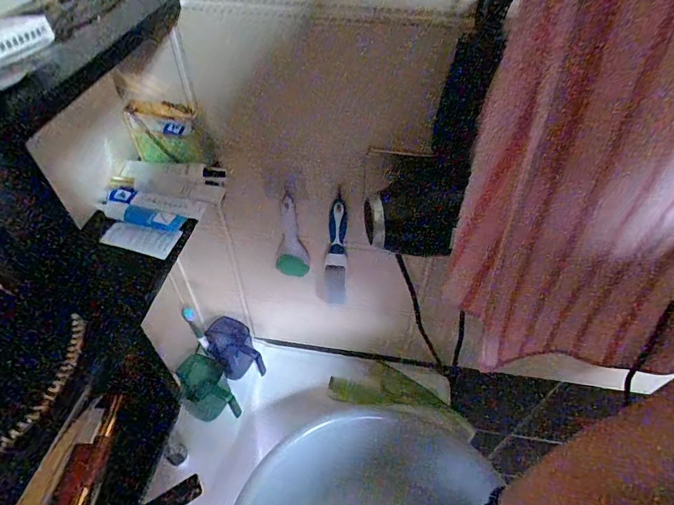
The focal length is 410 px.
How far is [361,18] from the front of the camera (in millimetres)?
361

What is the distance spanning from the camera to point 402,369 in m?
0.822

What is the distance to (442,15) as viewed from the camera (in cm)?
34.8

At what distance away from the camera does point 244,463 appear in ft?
2.440

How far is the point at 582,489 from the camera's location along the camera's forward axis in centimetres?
40.4

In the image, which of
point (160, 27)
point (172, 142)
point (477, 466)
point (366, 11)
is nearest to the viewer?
point (366, 11)

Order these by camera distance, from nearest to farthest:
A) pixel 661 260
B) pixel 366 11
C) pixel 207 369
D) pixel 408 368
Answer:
pixel 661 260
pixel 366 11
pixel 207 369
pixel 408 368

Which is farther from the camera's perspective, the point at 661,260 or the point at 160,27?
the point at 160,27

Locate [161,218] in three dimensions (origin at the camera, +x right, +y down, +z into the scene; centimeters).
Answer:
(-18.4, -3.5, 42.9)

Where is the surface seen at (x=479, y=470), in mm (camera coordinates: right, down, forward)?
(225, 343, 647)

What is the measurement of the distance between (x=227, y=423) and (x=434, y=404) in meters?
0.389

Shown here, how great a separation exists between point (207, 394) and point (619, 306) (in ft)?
2.055

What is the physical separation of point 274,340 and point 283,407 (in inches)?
5.08

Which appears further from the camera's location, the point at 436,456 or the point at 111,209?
the point at 436,456

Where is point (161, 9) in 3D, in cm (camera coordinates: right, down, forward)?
(-16.7, -23.1, 38.9)

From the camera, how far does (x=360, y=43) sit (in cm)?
38.5

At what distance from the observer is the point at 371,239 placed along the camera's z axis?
0.436 m

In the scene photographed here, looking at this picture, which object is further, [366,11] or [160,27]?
[160,27]

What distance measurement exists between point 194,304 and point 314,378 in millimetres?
276

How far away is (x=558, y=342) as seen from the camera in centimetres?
39.1

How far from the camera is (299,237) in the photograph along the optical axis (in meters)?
0.586

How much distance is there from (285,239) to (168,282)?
0.813 ft

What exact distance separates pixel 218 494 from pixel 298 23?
72.7 centimetres
